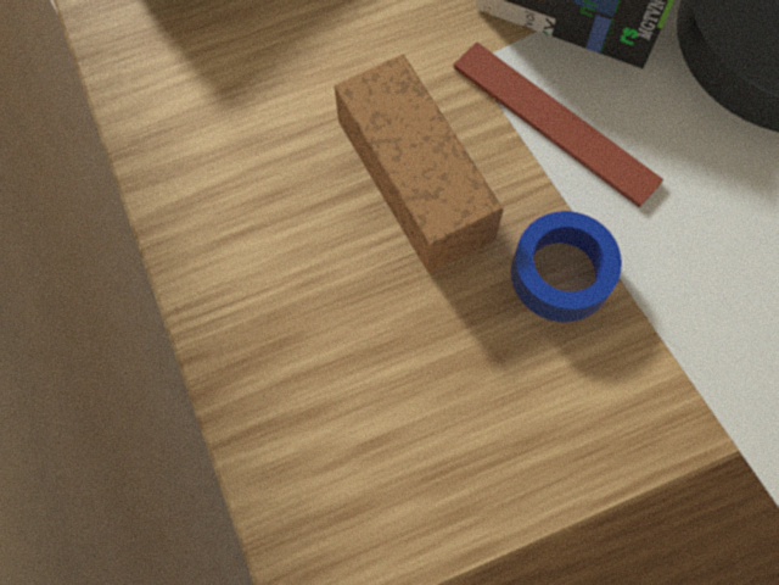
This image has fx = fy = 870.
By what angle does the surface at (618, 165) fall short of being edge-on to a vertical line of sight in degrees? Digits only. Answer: 90
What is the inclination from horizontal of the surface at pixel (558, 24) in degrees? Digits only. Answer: 90
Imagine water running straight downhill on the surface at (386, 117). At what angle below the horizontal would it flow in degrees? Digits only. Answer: 0
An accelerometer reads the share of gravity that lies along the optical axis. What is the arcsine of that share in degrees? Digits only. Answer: 70
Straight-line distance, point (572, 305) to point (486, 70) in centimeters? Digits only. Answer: 13.8
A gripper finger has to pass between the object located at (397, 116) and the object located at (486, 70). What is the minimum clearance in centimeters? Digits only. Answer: 3.0
